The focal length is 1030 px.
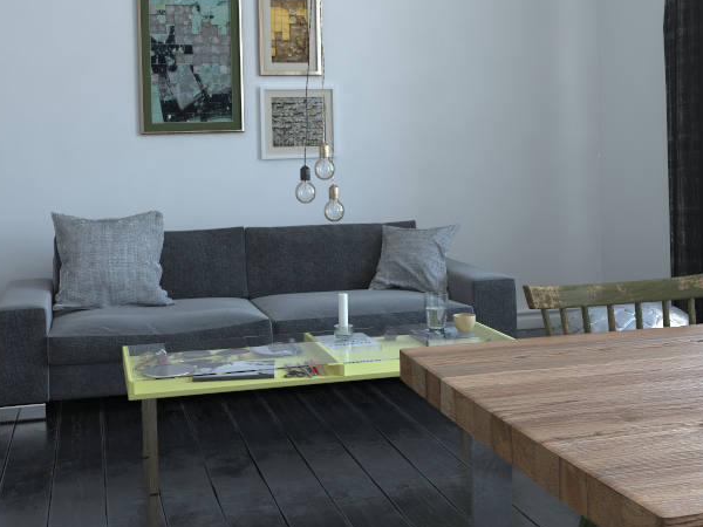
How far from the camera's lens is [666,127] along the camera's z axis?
5504 millimetres

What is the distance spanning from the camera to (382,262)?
17.9ft

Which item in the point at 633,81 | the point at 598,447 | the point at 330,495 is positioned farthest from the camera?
the point at 633,81

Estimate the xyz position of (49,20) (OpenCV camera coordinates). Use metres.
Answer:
(-1.59, -1.28, 5.41)

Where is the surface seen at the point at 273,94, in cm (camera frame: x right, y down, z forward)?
(-44, -95, 573)

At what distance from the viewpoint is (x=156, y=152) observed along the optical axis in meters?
5.62

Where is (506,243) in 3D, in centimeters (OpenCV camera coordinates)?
(93, -12, 617)

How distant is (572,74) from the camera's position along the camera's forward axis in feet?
20.2

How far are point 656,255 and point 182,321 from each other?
2.67 meters

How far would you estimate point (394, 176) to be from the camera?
5.96 m

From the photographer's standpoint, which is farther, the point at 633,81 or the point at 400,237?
the point at 633,81

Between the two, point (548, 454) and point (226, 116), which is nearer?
point (548, 454)

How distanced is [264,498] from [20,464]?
3.39ft

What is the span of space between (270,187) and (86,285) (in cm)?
129

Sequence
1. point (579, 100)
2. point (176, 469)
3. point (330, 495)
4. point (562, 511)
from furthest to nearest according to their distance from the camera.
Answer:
point (579, 100) → point (176, 469) → point (330, 495) → point (562, 511)

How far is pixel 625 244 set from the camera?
6037 mm

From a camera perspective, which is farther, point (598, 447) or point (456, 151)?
point (456, 151)

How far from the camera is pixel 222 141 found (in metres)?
5.70

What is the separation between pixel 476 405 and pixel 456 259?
443 cm

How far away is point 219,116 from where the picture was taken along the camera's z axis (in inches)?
224

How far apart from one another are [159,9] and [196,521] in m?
3.20

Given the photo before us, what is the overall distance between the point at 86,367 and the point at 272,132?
1837 millimetres

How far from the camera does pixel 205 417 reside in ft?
14.7
